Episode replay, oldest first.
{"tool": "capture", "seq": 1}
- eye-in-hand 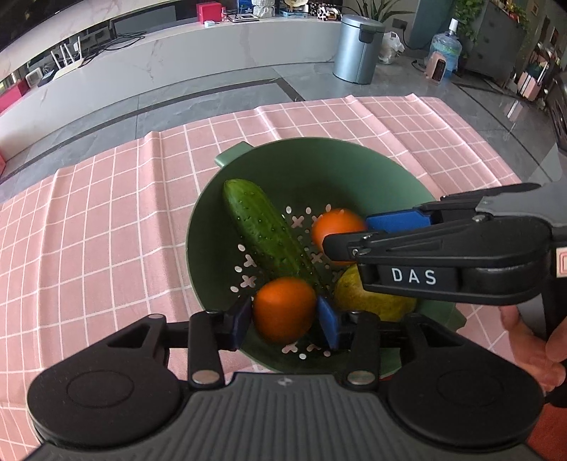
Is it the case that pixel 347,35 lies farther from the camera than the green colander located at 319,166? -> Yes
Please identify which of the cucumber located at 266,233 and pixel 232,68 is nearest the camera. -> cucumber located at 266,233
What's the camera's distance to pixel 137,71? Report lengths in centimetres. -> 103.0
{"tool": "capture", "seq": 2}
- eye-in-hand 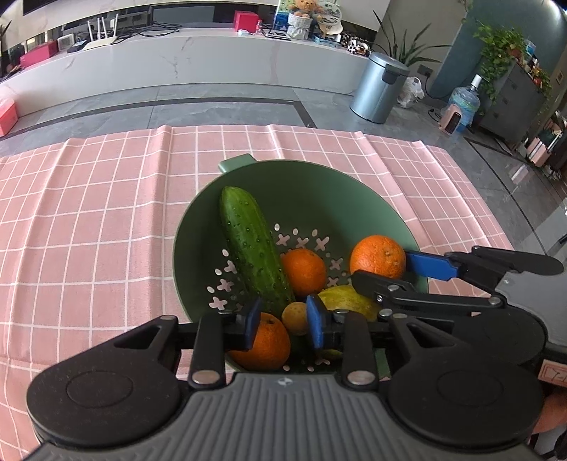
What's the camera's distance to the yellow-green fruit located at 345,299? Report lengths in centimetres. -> 18.4
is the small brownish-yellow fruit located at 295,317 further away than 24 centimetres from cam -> No
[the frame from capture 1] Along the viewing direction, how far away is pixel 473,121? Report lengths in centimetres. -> 127.7
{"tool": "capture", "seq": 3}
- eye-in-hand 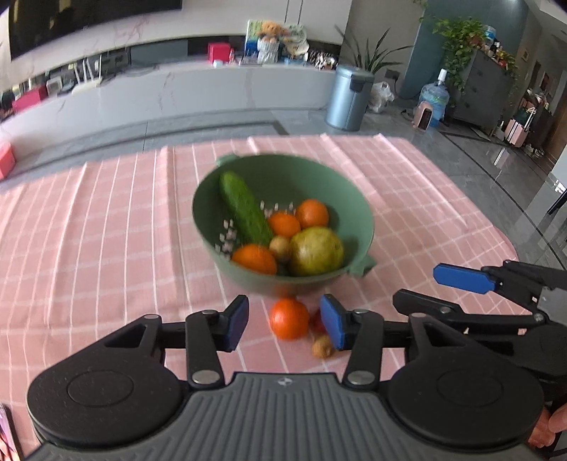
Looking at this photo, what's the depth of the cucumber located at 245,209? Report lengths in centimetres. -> 28.6
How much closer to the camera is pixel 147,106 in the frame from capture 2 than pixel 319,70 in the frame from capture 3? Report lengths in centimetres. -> 42.5
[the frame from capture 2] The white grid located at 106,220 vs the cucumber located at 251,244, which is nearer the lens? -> cucumber
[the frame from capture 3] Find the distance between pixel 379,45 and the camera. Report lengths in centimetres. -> 161.8
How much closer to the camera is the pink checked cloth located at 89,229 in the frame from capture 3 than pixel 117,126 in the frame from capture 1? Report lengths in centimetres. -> 69.5
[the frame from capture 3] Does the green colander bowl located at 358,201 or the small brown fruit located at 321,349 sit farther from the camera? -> green colander bowl
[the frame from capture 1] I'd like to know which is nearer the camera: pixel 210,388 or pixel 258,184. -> pixel 210,388
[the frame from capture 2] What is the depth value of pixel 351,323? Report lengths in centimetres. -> 9.0
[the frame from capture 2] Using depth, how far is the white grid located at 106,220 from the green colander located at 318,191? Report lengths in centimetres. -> 23.3
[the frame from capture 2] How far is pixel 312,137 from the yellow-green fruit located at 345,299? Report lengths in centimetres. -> 30.7
